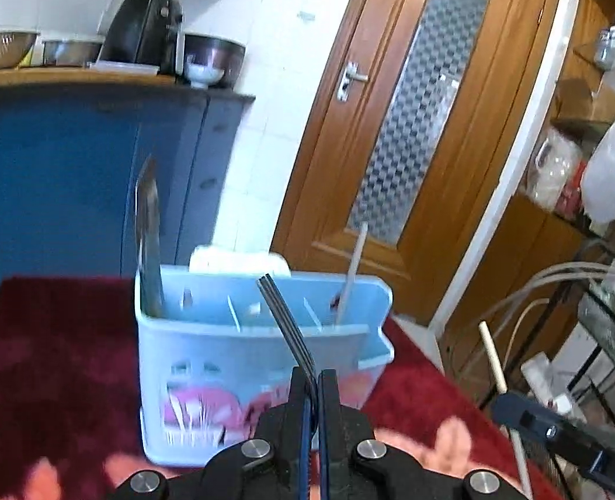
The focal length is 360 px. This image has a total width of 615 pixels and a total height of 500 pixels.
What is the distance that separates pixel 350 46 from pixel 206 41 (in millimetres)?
596

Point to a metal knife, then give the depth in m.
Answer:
(149, 242), 0.203 m

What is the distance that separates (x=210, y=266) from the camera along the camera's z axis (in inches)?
14.25

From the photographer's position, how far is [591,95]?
88.8cm

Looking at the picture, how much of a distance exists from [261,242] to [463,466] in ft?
5.011

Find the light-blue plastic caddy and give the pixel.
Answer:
(261, 360)

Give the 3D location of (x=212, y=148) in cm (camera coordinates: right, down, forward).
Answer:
(-37.4, -40.9, 135.7)

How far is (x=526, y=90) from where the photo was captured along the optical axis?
1277 mm

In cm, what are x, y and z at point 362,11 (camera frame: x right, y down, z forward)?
(22.3, -103.8, 129.7)

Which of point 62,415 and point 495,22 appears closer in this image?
point 62,415

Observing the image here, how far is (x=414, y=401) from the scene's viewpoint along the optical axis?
381mm

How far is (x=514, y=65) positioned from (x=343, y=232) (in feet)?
3.730

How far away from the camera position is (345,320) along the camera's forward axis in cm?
30.7

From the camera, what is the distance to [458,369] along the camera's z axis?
4.265 ft

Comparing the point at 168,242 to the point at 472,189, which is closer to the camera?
the point at 168,242

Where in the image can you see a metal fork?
(285,323)

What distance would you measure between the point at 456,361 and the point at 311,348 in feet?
4.425

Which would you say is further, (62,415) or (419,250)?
(419,250)

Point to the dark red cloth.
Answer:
(47, 364)

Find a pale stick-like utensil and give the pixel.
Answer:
[353,271]

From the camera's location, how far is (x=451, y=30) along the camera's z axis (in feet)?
4.163

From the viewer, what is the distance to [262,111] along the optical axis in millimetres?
1523
